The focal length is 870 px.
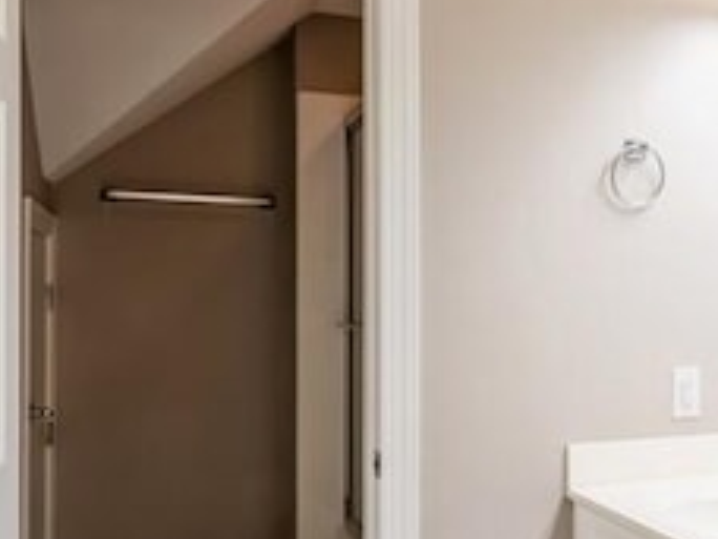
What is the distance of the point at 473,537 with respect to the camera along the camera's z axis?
1955mm

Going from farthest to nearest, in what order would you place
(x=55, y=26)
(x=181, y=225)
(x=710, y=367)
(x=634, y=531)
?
(x=181, y=225) → (x=55, y=26) → (x=710, y=367) → (x=634, y=531)

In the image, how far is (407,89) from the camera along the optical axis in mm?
1896

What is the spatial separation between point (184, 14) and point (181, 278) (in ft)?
4.44

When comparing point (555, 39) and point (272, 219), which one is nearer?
point (555, 39)

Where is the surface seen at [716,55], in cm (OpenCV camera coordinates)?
(93, -55, 212)

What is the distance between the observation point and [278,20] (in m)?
3.23

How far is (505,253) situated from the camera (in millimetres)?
1973

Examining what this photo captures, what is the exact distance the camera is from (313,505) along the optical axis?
3.69 meters

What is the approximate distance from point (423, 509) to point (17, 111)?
3.71ft

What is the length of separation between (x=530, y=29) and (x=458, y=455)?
3.28 feet

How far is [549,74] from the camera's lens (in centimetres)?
201

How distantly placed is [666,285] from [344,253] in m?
1.87

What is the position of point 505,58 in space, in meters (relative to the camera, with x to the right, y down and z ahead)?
(0.35, -0.49, 1.98)

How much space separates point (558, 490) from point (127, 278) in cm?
234

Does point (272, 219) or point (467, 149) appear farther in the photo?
point (272, 219)

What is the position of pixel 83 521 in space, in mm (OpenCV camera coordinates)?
(-1071, 1021, 3736)

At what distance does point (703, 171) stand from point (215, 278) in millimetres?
2340

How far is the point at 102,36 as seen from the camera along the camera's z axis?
114 inches

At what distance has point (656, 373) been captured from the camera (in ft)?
6.77

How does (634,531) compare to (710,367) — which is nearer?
(634,531)

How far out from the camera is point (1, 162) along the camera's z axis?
1.53m

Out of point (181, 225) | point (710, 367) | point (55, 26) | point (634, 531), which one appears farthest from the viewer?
point (181, 225)
